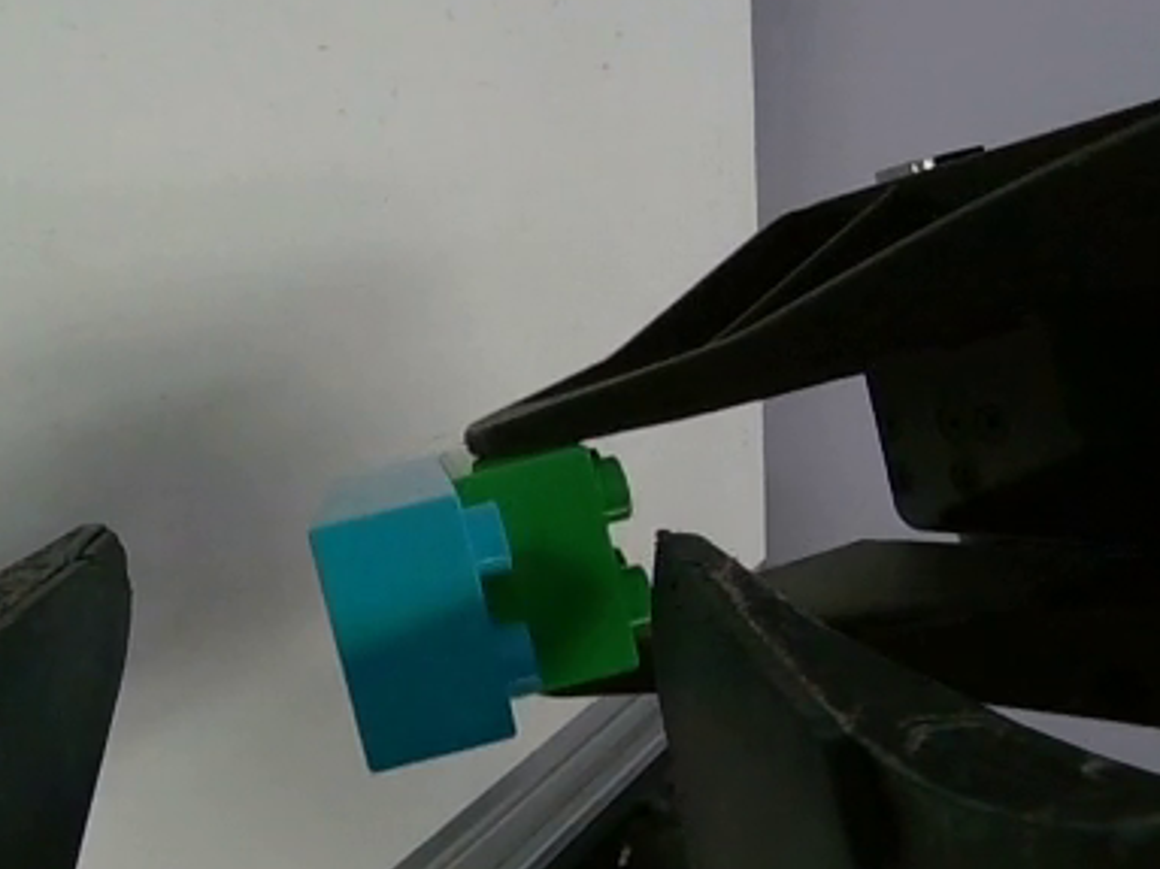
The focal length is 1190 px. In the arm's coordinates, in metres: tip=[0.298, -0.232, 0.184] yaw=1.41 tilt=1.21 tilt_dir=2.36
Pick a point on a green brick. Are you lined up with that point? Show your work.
Green brick: pixel (583, 601)
Going straight down, the gripper lands at: (385, 556)
Offset right in the image ≈ 0.027 m
Offset up in the image ≈ -0.008 m
Image right, in the arm's axes = (cos(yaw), sin(yaw)) = (cos(1.41), sin(1.41)) = (0.160, 0.987)
Image up, in the arm's axes = (-sin(yaw), cos(yaw)) = (-0.987, 0.160)
Move = offset right × image right + offset up × image up = 0.027 × (0.160, 0.987) + (-0.008) × (-0.987, 0.160) = (0.012, 0.025) m
New position = tip + move = (0.298, -0.232) + (0.012, 0.025) = (0.310, -0.207) m
Distance to move = √(0.012² + 0.025²) = 0.028 m
Lined up (within 0.02 m)? 0.028 ≥ 0.02, so no
